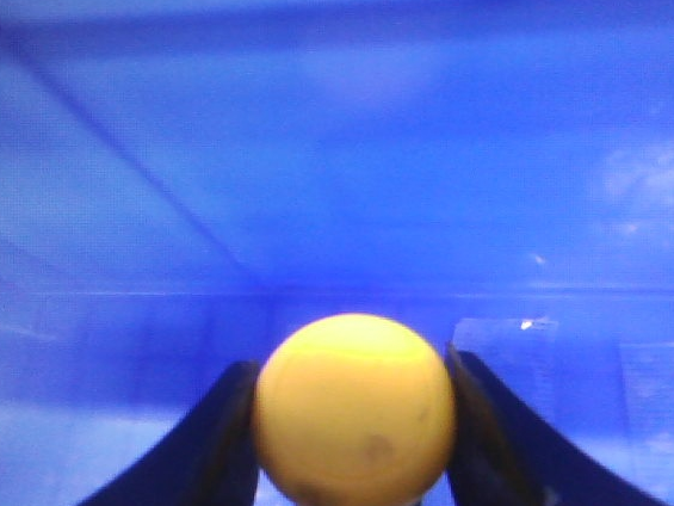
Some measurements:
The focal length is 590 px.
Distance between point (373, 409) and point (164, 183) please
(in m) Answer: 0.072
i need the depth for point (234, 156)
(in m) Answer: 0.122
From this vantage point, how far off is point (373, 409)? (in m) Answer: 0.100
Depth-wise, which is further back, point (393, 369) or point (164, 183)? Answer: point (164, 183)
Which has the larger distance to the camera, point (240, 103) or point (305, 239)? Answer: point (305, 239)
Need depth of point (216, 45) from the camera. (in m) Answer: 0.091
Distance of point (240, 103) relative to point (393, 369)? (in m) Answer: 0.054
